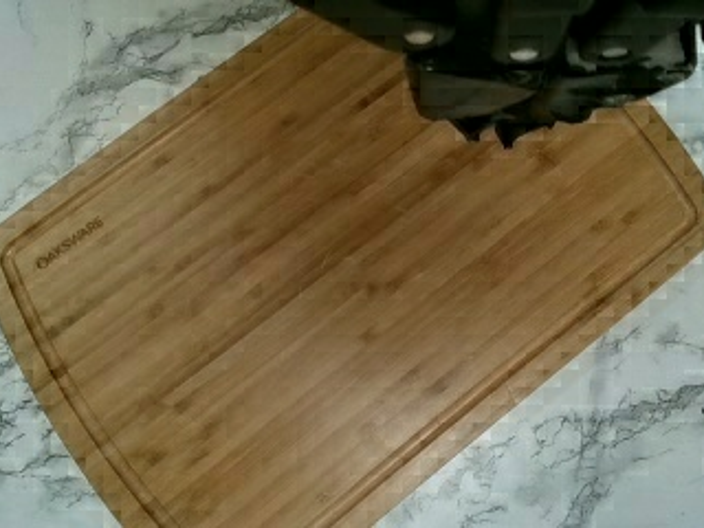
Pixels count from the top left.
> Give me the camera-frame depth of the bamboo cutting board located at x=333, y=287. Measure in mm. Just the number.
427
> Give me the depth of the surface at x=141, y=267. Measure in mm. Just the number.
438
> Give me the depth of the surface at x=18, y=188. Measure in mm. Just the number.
465
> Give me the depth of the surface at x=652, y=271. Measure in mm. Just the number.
422
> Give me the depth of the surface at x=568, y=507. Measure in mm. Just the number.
405
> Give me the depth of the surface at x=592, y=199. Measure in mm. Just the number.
430
